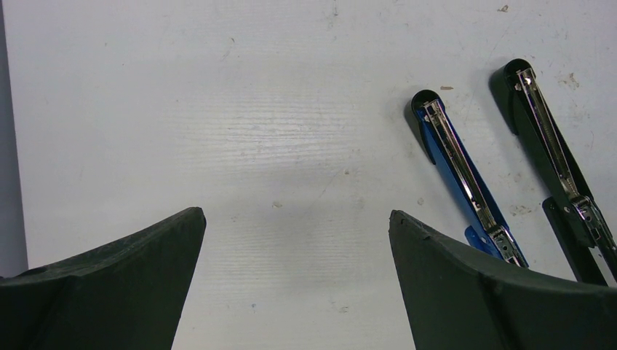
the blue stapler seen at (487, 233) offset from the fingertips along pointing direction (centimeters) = 6.0
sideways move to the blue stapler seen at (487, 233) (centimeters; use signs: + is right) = 16.6
